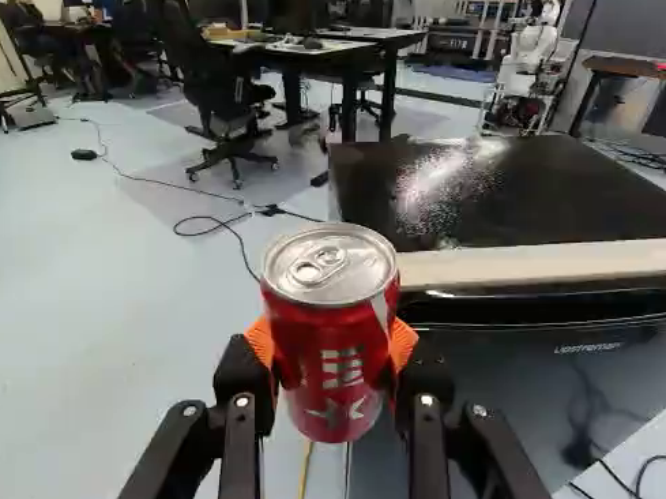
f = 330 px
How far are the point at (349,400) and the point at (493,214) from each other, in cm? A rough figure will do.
Measured point to point, the point at (349,400) and the point at (493,214) are 35 centimetres apart.
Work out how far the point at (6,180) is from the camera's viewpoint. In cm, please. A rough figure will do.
The camera is separated from the point at (6,180) by 237 centimetres.
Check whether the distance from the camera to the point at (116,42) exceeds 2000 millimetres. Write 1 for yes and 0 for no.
1
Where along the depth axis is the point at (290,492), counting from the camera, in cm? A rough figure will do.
The point at (290,492) lies at roughly 81 centimetres from the camera.
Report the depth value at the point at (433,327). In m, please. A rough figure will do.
The estimated depth of the point at (433,327) from the camera is 0.30 metres.
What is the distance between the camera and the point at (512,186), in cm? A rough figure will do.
The distance between the lens and the point at (512,186) is 47 centimetres.
